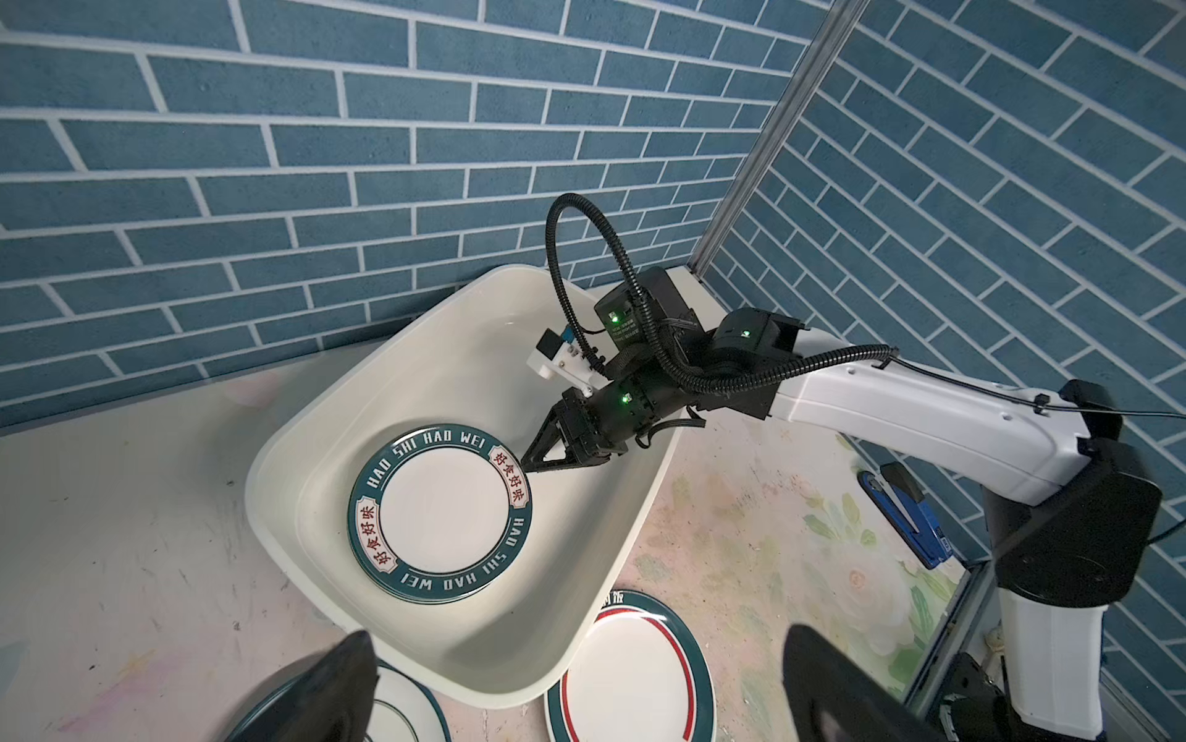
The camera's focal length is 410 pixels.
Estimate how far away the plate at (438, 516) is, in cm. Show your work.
Real size ≈ 17.6 cm
Opposite edges: (401, 436), (477, 590)
Size in the image = sqrt((477 - 401)^2 + (590 - 436)^2) = 172 px
Distance from the camera = focal length * real size / size in the image = 410 * 17.6 / 172 = 42.0 cm
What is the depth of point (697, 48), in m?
0.535
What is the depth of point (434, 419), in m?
0.518
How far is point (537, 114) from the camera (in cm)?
47.9
